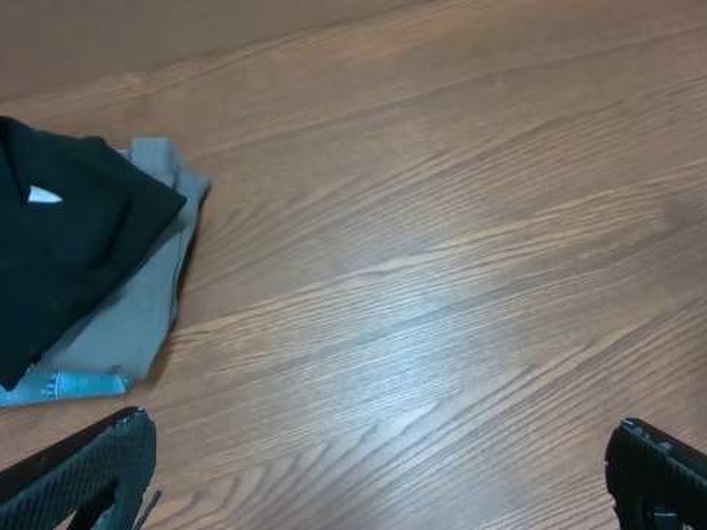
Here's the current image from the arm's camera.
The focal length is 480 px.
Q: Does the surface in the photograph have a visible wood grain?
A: Yes, it does.
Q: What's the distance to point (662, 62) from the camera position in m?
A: 0.661
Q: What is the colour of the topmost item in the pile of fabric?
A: Black.
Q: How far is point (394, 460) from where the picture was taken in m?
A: 0.469
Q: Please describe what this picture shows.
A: The picture shows a small pile of folded fabric items at the left of a wood-grain surface, with two dark gripper fingers visible at the lower corners.
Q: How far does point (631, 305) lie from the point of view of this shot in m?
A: 0.524
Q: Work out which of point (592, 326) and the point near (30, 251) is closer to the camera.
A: point near (30, 251)
